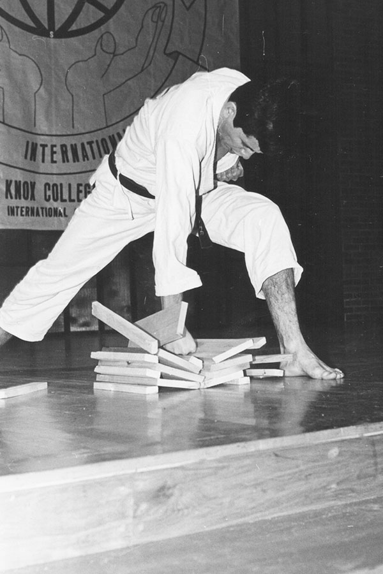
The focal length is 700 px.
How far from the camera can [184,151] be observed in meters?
2.17

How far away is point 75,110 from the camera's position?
501cm

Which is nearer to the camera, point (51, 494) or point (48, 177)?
point (51, 494)

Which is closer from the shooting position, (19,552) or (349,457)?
(19,552)

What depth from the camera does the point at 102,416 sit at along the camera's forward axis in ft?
5.75

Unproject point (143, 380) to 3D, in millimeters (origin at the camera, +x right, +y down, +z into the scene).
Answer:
(-153, 297, 2207)

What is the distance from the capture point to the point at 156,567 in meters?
1.14

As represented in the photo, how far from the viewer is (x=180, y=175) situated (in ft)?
7.07

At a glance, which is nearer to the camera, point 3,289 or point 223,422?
point 223,422

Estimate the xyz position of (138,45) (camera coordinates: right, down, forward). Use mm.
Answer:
(-394, -1787, 5145)

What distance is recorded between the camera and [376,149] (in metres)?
6.80

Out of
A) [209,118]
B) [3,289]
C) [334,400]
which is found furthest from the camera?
[3,289]

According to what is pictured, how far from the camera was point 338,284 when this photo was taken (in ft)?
21.9

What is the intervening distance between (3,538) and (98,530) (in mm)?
161

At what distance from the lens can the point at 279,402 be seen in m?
1.85

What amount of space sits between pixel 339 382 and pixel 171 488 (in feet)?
3.59

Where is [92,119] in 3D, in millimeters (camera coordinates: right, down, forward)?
(-717, -1218, 5055)

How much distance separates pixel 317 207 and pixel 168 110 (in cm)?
453

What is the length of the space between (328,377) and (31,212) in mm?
3202

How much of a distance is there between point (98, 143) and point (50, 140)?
0.34 metres

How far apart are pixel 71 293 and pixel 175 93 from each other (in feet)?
2.89

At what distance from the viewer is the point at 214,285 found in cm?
634

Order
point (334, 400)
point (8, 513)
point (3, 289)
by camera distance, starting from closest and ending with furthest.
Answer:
point (8, 513)
point (334, 400)
point (3, 289)
